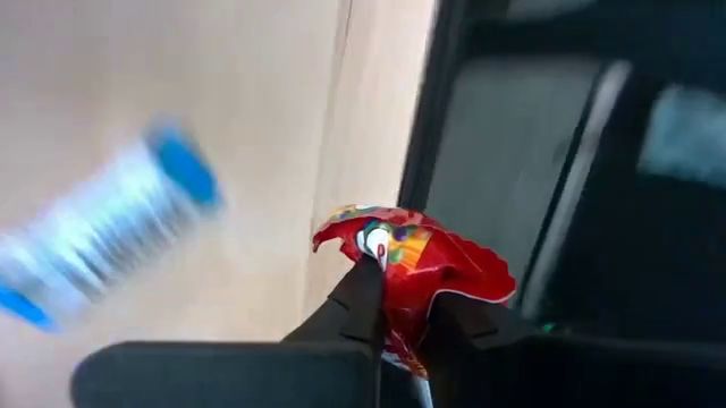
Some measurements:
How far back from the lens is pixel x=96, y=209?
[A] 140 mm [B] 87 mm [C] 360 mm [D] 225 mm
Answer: [A] 140 mm
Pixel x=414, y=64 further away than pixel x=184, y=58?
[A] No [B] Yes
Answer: [B] Yes
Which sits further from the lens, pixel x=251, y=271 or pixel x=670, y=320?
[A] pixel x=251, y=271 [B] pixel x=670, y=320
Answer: [B] pixel x=670, y=320
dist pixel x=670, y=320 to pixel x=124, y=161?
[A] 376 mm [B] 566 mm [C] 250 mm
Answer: [A] 376 mm
